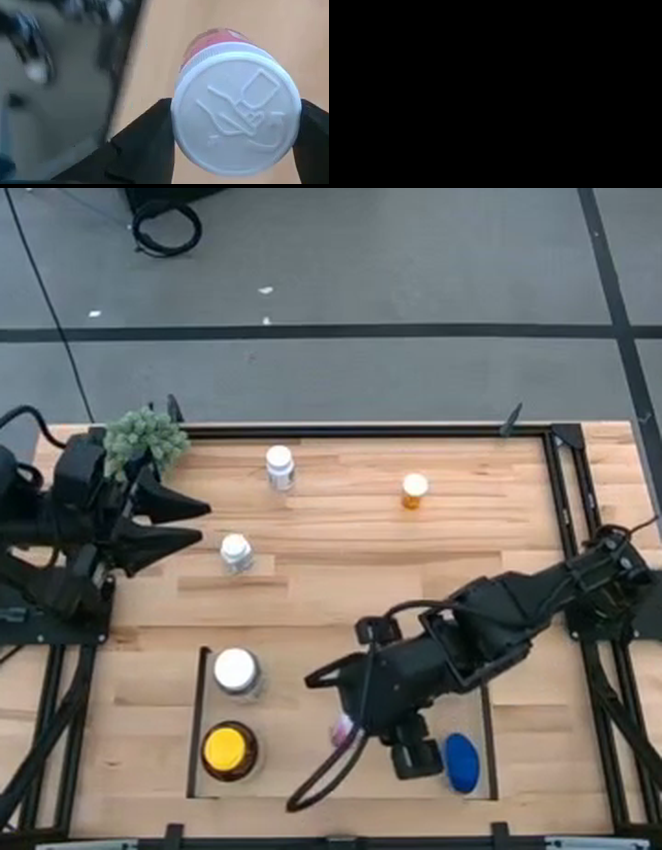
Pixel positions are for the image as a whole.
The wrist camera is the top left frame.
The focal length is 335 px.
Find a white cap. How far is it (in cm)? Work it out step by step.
Location: (235, 111)
Opposite edges: (215, 172), (257, 47)
Span in the image = sqrt((257 - 215)^2 + (172 - 47)^2) = 132 px
Real span: about 3.9 cm
Depth = focal length * real span / span in the image = 335 * 3.9 / 132 = 9.9 cm
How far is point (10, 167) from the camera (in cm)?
77.6
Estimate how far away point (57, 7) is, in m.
1.242
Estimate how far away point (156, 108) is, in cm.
9.7
